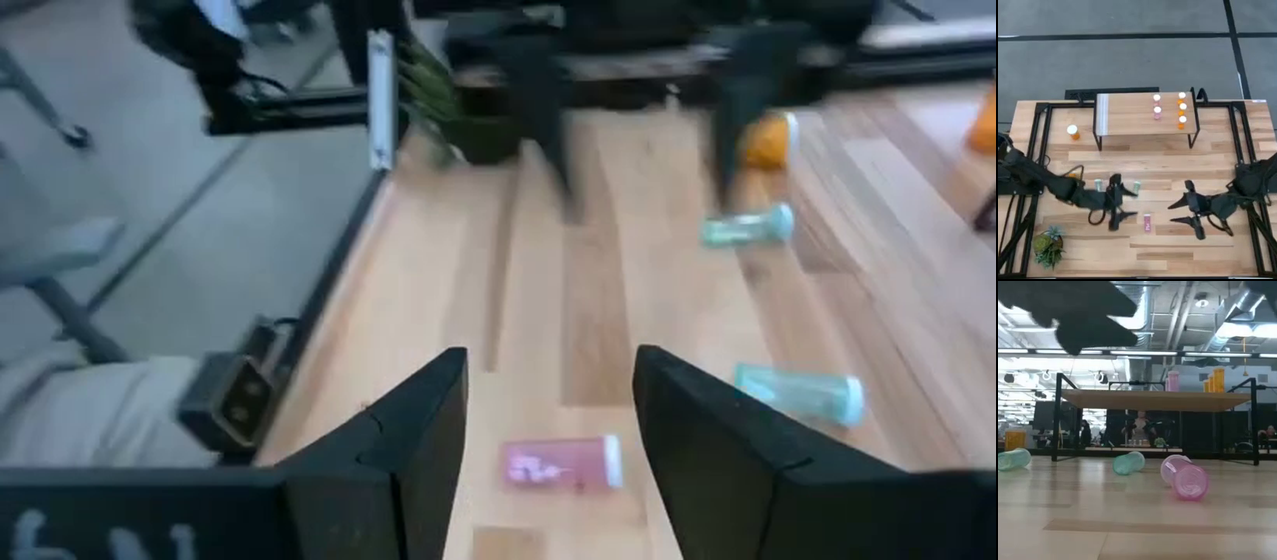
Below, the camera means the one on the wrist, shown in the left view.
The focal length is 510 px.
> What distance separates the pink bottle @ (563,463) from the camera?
Its depth is about 28.0 cm.
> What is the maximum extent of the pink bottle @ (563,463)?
Roughly 6.5 cm at its longest.
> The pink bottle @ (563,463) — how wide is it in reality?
roughly 2.7 cm
